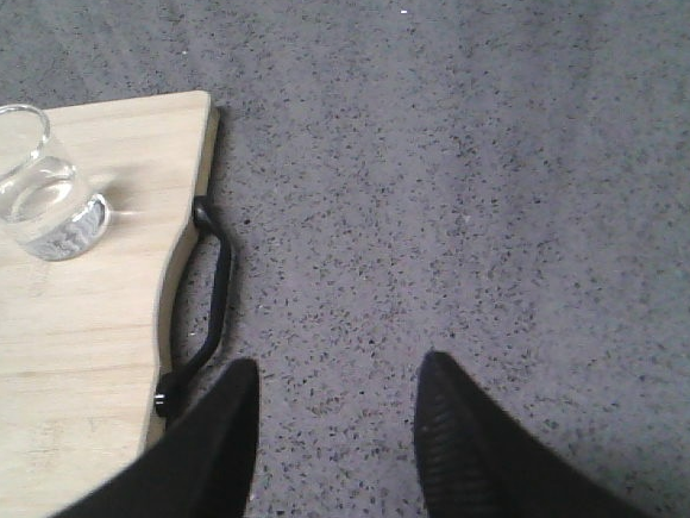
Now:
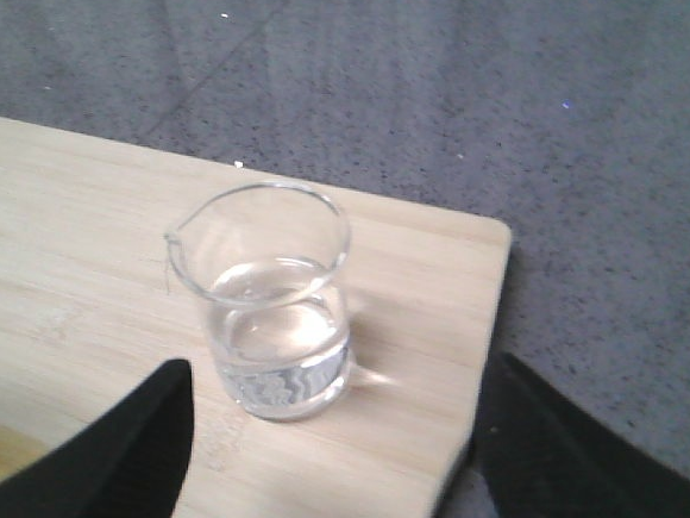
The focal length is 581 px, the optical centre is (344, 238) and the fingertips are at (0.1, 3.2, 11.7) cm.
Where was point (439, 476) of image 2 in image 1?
[169, 249]
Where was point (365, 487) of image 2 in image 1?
[127, 270]
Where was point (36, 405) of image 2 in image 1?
out of view
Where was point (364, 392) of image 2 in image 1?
[121, 224]
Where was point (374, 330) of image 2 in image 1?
[123, 187]
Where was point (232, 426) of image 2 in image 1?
[41, 272]
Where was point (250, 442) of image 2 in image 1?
[54, 275]
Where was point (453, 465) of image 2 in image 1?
[178, 240]
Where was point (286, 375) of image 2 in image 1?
[64, 230]
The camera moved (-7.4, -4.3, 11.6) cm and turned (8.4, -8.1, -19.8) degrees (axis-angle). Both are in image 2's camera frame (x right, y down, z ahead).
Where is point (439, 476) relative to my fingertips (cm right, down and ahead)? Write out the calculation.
In image 1: (169, 249)
Lens distortion: small
Corrected for the turn = (169, 249) rotated by (-8.4, 8.1, 19.8) degrees = (245, 287)
Parallax in x = 245 - 439 = -194 px
Pixels from centre = 245 - 344 = -99 px
Depth = (focal length × move right - pixels from centre × move ahead) / parallax = (581 × (-7.4) - (-99) × 11.6) / (-194) = (-4299.4 - (-1148.4)) / (-194) = -3151 / (-194) = 16.2 cm
Right of the camera = (x - centre x) × depth / focal length = (439 - 344) × 16.2 / 581 = 2.6 cm
Down from the camera = (y - centre y) × depth / focal length = (476 - 238) × 16.2 / 581 = 6.6 cm
Offset = (right, down, depth) - fingertips = (2.6, 6.6, 16.2) - (0.1, 3.2, 11.7) = (2.5, 3.4, 4.5) cm
Between the fingers? no
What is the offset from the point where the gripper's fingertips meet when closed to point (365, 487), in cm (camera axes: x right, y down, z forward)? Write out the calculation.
In image 1: (127, 270)
Lens distortion: small
Corrected for the turn = (127, 270) rotated by (-8.4, 8.1, 19.8) degrees = (201, 292)
Parallax in y = 292 - 487 = -195 px
Pixels from centre = 292 - 238 = 54 px
Depth = (focal length × move down - pixels from centre × move ahead) / parallax = (581 × (-4.3) - 54 × 11.6) / (-195) = (-2498.3 - 626.4) / (-195) = -3124.7 / (-195) = 16.0 cm
Right of the camera = (x - centre x) × depth / focal length = (365 - 344) × 16.0 / 581 = 0.6 cm
Down from the camera = (y - centre y) × depth / focal length = (487 - 238) × 16.0 / 581 = 6.9 cm
Offset = (right, down, depth) - fingertips = (0.6, 6.9, 16.0) - (0.1, 3.2, 11.7) = (0.5, 3.7, 4.3) cm
Between the fingers? no
